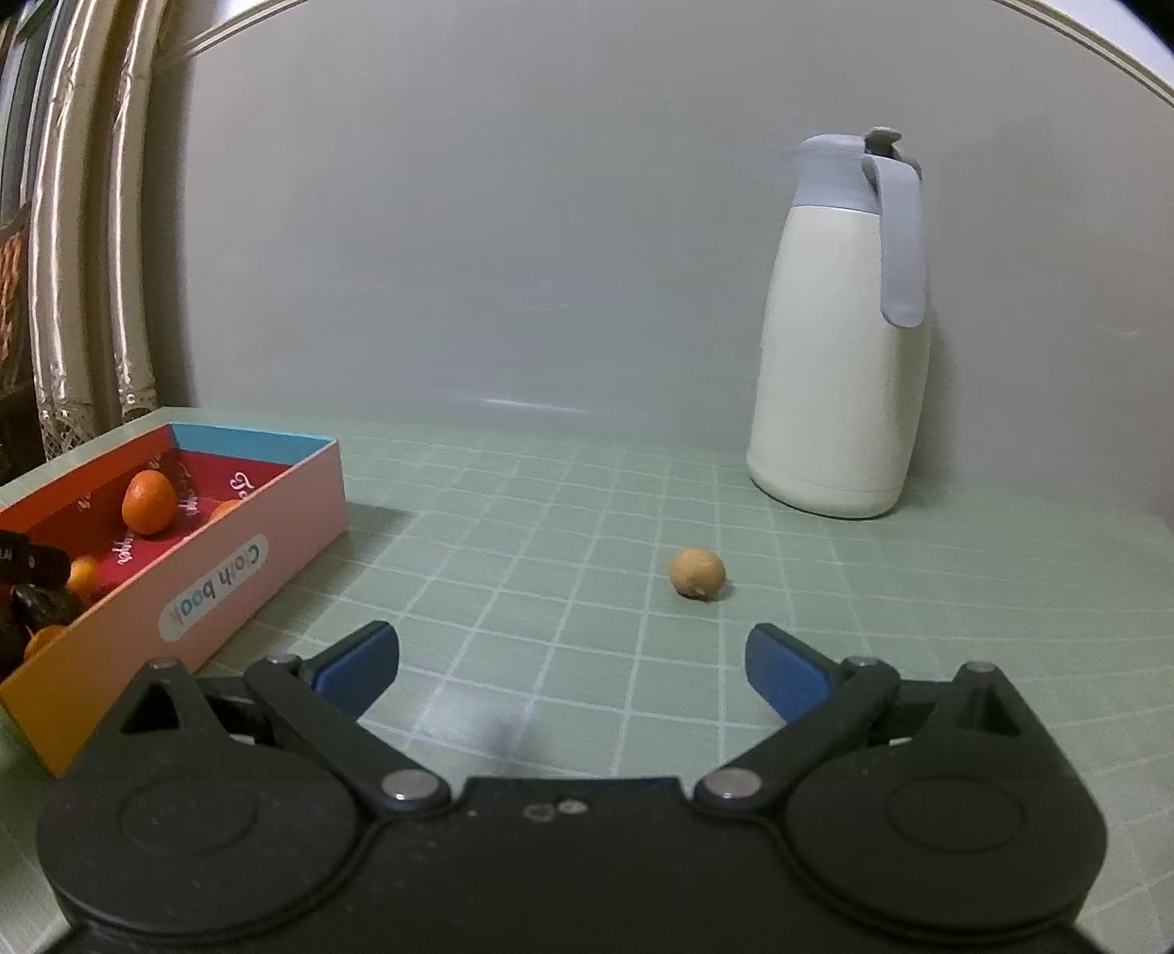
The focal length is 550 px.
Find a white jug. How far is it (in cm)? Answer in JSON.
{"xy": [844, 329], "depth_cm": 31.0}
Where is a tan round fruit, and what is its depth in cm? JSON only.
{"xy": [696, 572], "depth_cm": 26.5}
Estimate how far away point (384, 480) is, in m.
0.399
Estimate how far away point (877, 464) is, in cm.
34.1
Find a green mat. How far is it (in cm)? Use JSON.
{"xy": [513, 528], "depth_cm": 34.0}
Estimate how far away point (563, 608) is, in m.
0.267
